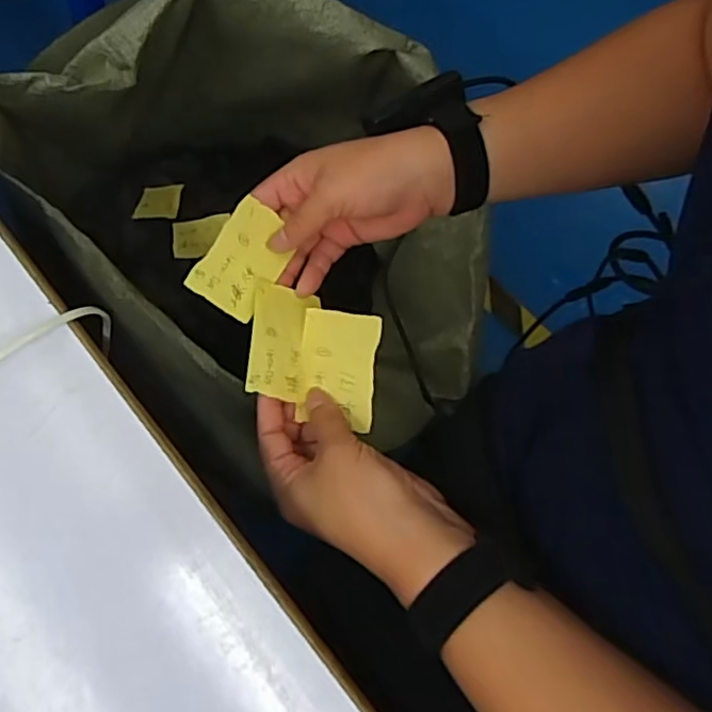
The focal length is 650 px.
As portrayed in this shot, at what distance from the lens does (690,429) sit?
1.026ft

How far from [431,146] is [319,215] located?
0.266 ft

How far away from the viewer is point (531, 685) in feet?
1.014

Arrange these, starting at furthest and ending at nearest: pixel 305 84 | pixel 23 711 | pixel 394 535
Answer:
pixel 23 711 > pixel 305 84 > pixel 394 535

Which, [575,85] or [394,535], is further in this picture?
[575,85]

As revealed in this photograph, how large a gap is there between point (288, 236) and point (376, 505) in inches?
6.88

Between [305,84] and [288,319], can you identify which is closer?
[288,319]

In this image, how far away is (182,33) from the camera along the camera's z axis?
596mm

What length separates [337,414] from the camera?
412 mm

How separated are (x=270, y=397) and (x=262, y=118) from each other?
47.6 cm

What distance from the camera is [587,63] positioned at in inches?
15.95

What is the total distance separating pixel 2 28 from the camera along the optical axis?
109.2 cm

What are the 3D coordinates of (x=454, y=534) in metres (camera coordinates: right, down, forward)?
(0.047, 0.089, 0.364)

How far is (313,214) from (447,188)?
0.283 ft

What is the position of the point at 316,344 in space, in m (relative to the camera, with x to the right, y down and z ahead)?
(-0.029, -0.009, 0.437)

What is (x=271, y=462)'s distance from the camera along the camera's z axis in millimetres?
407

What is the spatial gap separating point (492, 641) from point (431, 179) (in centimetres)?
24.8

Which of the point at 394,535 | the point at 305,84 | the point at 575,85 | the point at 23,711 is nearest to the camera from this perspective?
the point at 394,535

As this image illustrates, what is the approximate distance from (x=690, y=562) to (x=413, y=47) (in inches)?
18.07

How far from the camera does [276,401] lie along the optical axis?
0.423 m

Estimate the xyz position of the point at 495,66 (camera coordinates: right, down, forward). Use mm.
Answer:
(322, -685, 1519)

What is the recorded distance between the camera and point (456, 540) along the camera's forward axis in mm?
360

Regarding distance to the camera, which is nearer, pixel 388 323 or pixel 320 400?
pixel 320 400
